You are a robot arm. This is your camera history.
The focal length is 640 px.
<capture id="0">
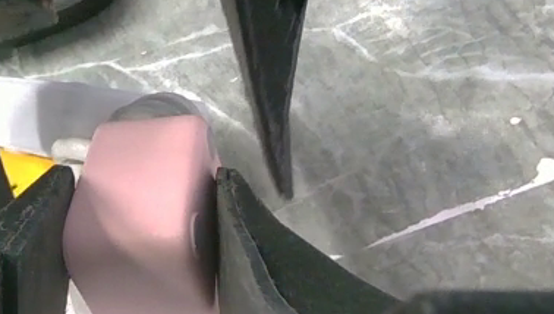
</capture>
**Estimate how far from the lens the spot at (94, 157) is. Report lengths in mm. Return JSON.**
{"answer_mm": 140}

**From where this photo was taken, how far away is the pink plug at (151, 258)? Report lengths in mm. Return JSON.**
{"answer_mm": 125}

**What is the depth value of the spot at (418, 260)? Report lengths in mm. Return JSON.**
{"answer_mm": 312}

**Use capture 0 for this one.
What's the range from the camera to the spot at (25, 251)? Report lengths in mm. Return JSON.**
{"answer_mm": 90}

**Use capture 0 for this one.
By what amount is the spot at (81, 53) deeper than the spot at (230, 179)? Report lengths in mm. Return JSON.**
{"answer_mm": 276}

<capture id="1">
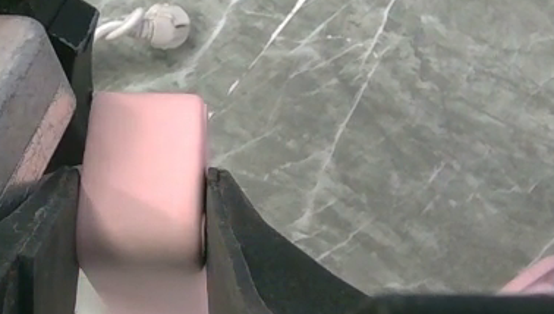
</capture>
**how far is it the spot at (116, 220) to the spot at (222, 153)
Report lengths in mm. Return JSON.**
{"answer_mm": 296}

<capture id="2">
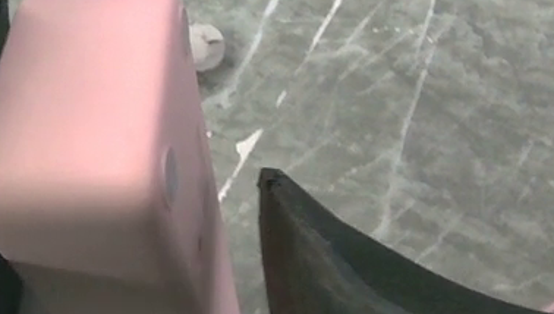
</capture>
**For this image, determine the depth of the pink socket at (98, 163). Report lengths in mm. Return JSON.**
{"answer_mm": 87}

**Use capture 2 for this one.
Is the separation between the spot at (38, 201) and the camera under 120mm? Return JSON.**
{"answer": true}

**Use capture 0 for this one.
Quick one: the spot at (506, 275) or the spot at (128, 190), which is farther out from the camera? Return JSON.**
{"answer": "spot at (506, 275)"}

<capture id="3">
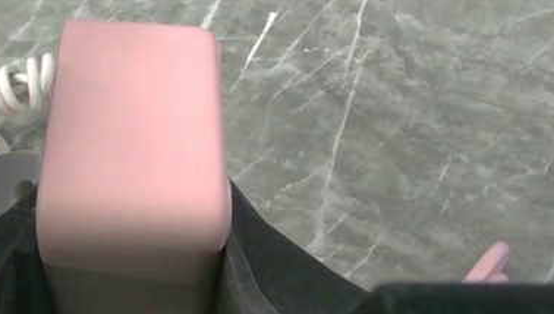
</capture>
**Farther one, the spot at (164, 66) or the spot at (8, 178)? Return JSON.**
{"answer": "spot at (8, 178)"}

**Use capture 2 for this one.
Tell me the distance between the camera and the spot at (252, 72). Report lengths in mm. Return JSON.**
{"answer_mm": 421}

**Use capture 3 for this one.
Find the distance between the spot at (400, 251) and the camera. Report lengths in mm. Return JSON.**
{"answer_mm": 386}

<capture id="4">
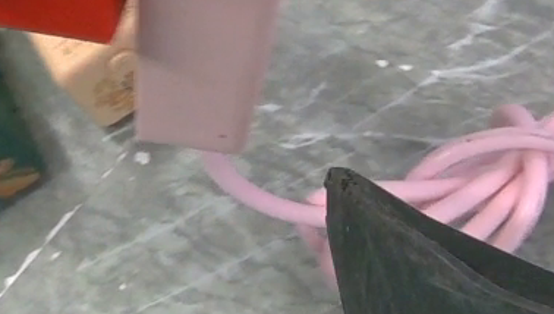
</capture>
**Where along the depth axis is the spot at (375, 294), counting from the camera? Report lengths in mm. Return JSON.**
{"answer_mm": 119}

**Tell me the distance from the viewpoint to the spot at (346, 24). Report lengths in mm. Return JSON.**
{"answer_mm": 316}

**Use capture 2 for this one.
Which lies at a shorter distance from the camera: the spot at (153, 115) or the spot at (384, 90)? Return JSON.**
{"answer": "spot at (153, 115)"}

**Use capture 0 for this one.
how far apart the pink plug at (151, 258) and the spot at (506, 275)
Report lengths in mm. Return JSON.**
{"answer_mm": 213}

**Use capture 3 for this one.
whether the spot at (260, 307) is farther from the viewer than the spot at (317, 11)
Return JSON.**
{"answer": false}

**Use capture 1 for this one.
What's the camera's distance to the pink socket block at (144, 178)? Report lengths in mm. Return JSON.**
{"answer_mm": 137}

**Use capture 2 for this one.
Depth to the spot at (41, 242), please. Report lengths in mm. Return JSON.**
{"answer_mm": 94}

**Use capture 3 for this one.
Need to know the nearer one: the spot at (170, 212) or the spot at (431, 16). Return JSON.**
{"answer": "spot at (170, 212)"}

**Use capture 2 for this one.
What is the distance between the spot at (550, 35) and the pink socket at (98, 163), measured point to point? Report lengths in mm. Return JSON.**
{"answer_mm": 376}

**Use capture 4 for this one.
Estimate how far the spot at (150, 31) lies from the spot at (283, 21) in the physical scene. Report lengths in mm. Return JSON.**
{"answer_mm": 205}

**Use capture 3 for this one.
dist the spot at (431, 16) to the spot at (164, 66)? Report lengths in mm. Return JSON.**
{"answer_mm": 364}

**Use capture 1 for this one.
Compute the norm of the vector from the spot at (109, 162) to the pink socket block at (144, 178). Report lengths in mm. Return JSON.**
{"answer_mm": 9}

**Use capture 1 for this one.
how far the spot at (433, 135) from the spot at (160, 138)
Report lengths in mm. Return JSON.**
{"answer_mm": 320}

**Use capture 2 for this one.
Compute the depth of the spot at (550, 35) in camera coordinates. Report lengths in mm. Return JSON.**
{"answer_mm": 406}

